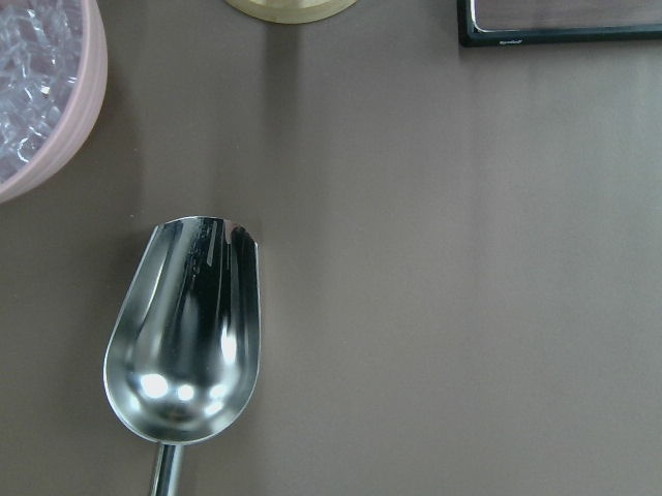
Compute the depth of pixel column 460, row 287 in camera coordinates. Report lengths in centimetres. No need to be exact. 35
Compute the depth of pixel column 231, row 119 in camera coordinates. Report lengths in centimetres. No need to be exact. 34
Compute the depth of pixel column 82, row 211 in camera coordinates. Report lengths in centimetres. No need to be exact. 34
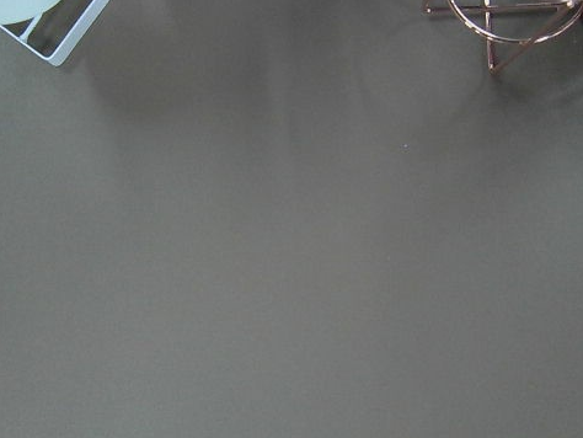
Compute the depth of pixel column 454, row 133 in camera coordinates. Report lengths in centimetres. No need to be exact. 37
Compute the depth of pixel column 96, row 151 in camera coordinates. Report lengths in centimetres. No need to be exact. 38
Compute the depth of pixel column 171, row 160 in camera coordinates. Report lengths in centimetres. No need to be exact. 38
